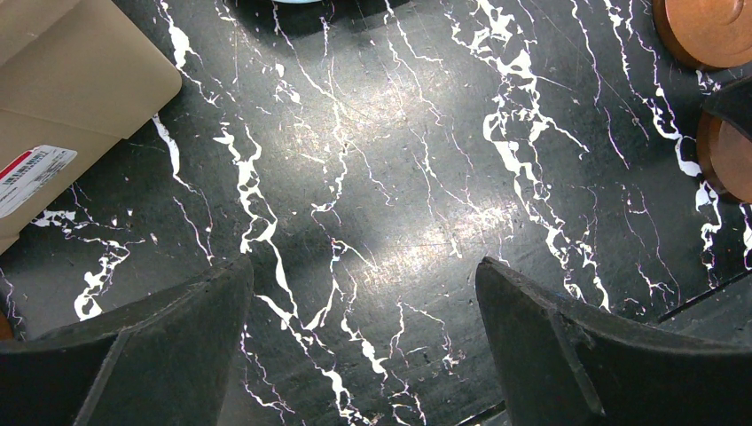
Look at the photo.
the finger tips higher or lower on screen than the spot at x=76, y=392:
higher
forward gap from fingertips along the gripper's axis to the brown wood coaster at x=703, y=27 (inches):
9.0
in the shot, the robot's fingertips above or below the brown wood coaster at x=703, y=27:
below
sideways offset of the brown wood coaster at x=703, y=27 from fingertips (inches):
right by 10.6
